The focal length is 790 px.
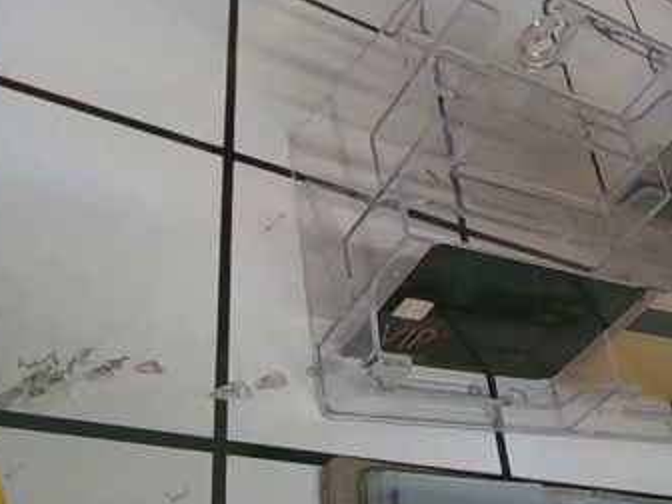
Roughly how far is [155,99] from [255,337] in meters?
0.087

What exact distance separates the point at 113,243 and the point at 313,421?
0.248ft

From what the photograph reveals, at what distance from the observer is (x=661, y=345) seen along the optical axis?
0.281 metres

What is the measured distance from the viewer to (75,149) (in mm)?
234

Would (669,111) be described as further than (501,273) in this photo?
Yes

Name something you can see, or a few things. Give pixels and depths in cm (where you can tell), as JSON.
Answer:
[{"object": "clear tray", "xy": [347, 155]}, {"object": "black VIP credit card", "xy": [517, 323], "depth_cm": 25.1}]

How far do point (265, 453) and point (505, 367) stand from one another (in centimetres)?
9.6

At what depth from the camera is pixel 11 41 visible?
0.242 m

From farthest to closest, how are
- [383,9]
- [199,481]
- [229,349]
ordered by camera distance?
[383,9]
[229,349]
[199,481]

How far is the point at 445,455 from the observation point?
248 mm

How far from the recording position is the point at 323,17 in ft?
1.095

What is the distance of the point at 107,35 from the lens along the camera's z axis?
0.264m

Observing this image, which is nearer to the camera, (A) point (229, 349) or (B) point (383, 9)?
(A) point (229, 349)

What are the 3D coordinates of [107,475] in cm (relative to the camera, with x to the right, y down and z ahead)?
(-5.4, 5.2, 19.2)

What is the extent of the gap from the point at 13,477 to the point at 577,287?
16.2cm

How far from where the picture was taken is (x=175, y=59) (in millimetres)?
274

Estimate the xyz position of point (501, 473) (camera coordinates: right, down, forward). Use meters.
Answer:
(0.054, 0.071, 0.257)

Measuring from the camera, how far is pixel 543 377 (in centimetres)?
28.4
